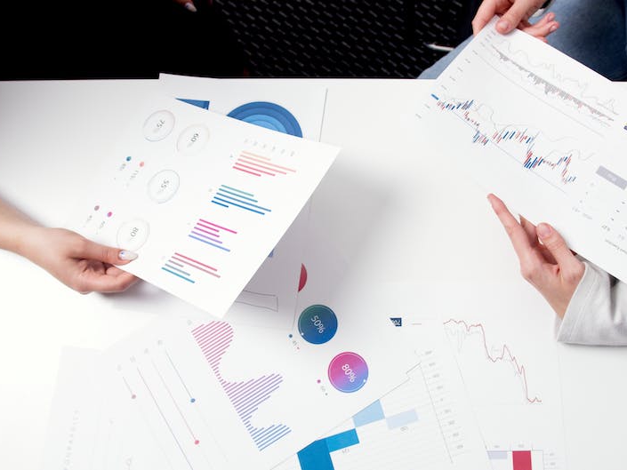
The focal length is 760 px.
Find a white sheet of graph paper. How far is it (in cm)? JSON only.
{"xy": [199, 197], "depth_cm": 75.8}
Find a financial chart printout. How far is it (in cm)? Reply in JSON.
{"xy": [567, 147], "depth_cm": 76.0}
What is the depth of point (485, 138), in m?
0.782
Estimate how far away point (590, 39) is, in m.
0.934
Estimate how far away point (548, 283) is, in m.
0.746
